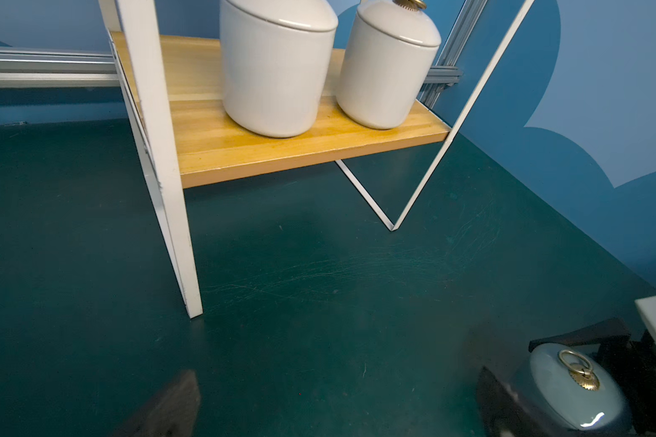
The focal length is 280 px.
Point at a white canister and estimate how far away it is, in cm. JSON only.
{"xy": [278, 17], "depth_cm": 15.7}
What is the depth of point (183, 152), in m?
0.178
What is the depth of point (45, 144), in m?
0.345
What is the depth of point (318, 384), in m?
0.262
